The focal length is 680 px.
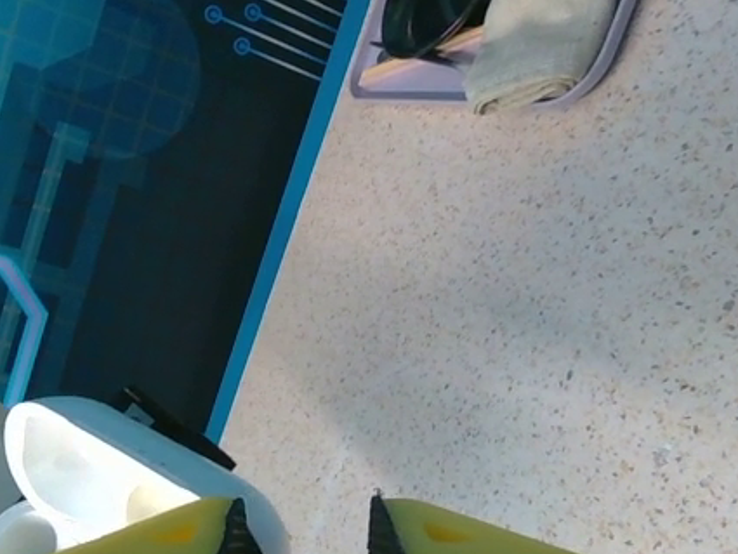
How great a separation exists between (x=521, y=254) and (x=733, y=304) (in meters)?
0.131

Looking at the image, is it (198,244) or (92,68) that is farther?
(198,244)

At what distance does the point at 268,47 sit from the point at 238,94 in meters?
0.060

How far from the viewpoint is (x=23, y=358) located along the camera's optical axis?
67.0cm

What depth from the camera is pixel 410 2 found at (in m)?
0.562

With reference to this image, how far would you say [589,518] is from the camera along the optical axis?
0.332 metres

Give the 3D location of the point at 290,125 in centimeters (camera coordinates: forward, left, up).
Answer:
(75.5, 8.8, 16.9)

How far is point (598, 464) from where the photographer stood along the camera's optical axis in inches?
13.19

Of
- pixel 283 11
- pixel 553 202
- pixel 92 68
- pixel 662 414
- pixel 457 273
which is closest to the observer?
pixel 662 414

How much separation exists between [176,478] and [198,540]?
0.095 ft

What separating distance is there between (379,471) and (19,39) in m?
0.511

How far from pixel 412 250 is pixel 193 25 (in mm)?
363

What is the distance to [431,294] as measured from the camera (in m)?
0.477

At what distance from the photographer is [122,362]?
2.363 feet

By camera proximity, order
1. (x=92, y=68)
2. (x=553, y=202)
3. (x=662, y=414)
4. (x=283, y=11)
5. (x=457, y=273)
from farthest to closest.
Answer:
1. (x=283, y=11)
2. (x=92, y=68)
3. (x=457, y=273)
4. (x=553, y=202)
5. (x=662, y=414)

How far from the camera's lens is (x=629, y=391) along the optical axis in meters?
0.333

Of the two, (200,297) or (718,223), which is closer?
(718,223)

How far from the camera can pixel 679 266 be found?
1.076 ft

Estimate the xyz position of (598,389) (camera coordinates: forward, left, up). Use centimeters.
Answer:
(34.7, -11.2, -5.6)

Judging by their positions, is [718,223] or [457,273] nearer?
[718,223]

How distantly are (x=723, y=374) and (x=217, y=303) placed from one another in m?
0.560

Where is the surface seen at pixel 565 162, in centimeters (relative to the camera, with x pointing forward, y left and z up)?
(40.5, -11.2, 6.6)

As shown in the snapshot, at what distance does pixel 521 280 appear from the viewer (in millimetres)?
409
